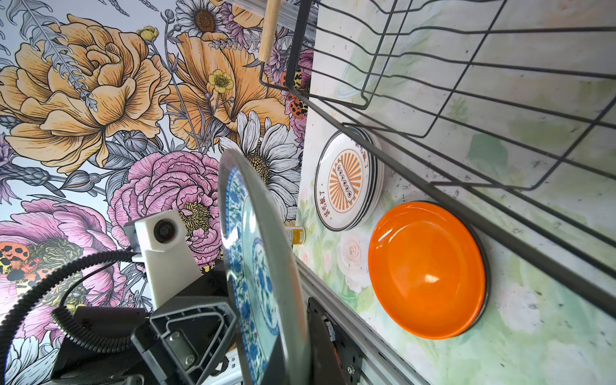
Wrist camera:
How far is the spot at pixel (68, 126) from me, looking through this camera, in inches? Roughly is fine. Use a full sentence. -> From the lens, the spot at pixel (68, 126) is about 20 inches away.
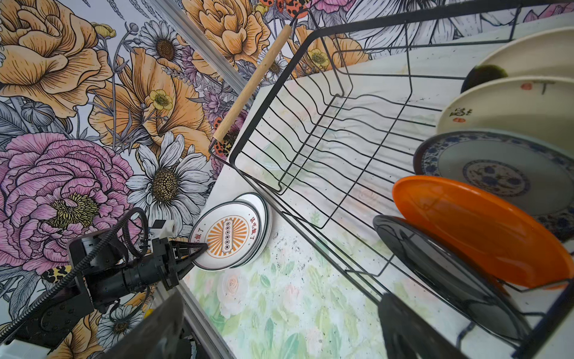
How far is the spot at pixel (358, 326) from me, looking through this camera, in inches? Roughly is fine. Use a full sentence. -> From the lens, the spot at pixel (358, 326) is about 12 inches away.
